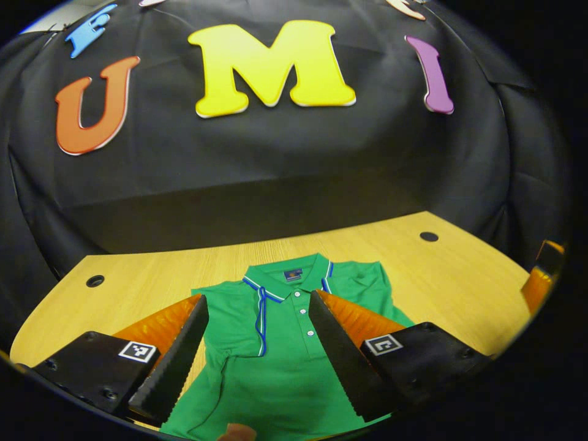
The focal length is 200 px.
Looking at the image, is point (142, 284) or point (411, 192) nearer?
point (142, 284)

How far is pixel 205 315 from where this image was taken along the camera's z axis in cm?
11.6

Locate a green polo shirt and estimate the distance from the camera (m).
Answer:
[284, 367], 0.174 m

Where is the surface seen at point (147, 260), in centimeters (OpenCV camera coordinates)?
(-36.3, 11.7, 38.4)

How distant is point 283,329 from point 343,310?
16.6 centimetres

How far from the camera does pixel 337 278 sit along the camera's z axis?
1.088 ft

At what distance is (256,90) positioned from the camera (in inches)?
10.87

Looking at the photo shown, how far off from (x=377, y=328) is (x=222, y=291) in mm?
295

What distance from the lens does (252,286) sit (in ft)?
1.06

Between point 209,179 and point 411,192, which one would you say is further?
point 411,192

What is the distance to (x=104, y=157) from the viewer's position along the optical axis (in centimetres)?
24.8

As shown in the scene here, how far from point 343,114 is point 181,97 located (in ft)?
1.04

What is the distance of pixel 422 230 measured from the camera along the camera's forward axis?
1.572 feet

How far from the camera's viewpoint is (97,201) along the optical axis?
10.71 inches

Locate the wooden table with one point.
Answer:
(456,275)

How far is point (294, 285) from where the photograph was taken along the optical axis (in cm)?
32.5

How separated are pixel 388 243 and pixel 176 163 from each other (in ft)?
1.65

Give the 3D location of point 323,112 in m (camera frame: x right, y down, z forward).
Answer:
(0.065, -0.229, 0.316)
